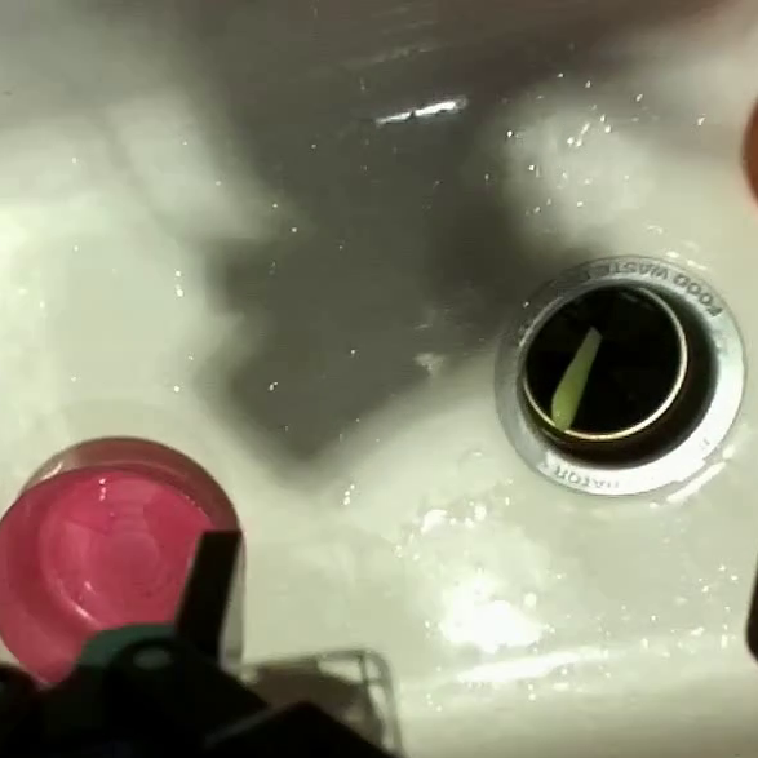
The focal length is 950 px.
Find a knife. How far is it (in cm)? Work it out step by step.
Pixel: (576, 377)
Edges: (557, 427), (590, 328)
Apparent size = sqrt((590 - 557)^2 + (427 - 328)^2) = 104 px
True size: about 4.9 cm
Distance from the camera = focal length * true size / apparent size = 950 * 4.9 / 104 = 44.8 cm
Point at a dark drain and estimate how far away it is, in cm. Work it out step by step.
Pixel: (726, 375)
Edges: (497, 376), (744, 376)
Apparent size = 744 - 497 = 247 px
True size: about 11.3 cm
Distance from the camera = focal length * true size / apparent size = 950 * 11.3 / 247 = 43.5 cm
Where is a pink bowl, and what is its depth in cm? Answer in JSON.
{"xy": [101, 548], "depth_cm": 48.2}
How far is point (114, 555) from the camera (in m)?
0.482
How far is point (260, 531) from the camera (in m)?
0.479
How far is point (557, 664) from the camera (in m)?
0.484
